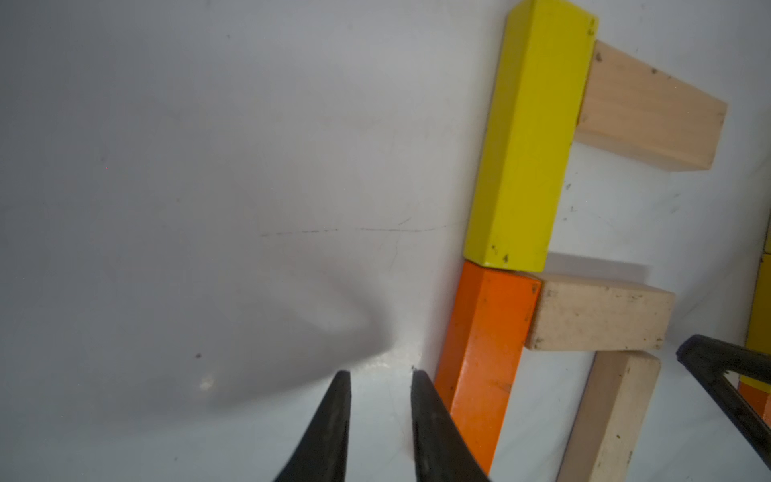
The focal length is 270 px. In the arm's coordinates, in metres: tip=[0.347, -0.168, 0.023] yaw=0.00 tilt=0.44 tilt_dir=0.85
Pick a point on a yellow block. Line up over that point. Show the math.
Yellow block: at (547, 47)
Going straight down, the gripper lands at: (372, 366)
Offset right in the picture ~ 0.056 m
Offset up in the picture ~ 0.108 m
Picture right, in the arm's axes = (cos(yaw), sin(yaw)) = (cos(0.00), sin(0.00)) = (1.000, 0.000)
Picture up, in the arm's axes = (-sin(yaw), cos(yaw)) = (0.000, 1.000)
Move = offset right * picture right + offset up * picture up = 0.056 * (1.000, 0.000) + 0.108 * (0.000, 1.000) = (0.056, 0.108) m
Target = tip + move = (0.347, -0.168) + (0.056, 0.108) = (0.403, -0.060) m
Distance to move = sqrt(0.056**2 + 0.108**2) = 0.122 m
Lined up to begin with (within 0.02 m)? 0.122 >= 0.02, so no
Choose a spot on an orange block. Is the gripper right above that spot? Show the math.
Orange block: at (496, 297)
Going straight down, the gripper lands at: (372, 366)
Offset right in the picture ~ 0.044 m
Offset up in the picture ~ 0.027 m
Picture right, in the arm's axes = (cos(yaw), sin(yaw)) = (cos(0.00), sin(0.00)) = (1.000, 0.000)
Picture up, in the arm's axes = (-sin(yaw), cos(yaw)) = (0.000, 1.000)
Move = offset right * picture right + offset up * picture up = 0.044 * (1.000, 0.000) + 0.027 * (0.000, 1.000) = (0.044, 0.027) m
Target = tip + move = (0.347, -0.168) + (0.044, 0.027) = (0.391, -0.141) m
Distance to move = sqrt(0.044**2 + 0.027**2) = 0.052 m
Lined up (within 0.02 m)? 0.052 >= 0.02, so no
